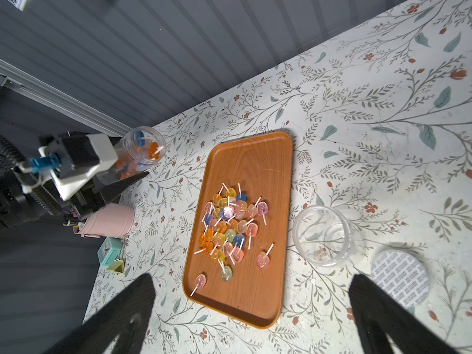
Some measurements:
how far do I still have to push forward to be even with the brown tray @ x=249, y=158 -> 32.1cm
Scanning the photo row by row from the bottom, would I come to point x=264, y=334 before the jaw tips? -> yes
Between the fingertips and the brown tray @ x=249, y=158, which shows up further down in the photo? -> the fingertips
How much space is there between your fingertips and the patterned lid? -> 21.4cm
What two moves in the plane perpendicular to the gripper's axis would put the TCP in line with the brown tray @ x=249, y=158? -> left by 1.4cm and down by 7.3cm
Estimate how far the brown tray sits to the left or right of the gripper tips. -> left by 1.4cm
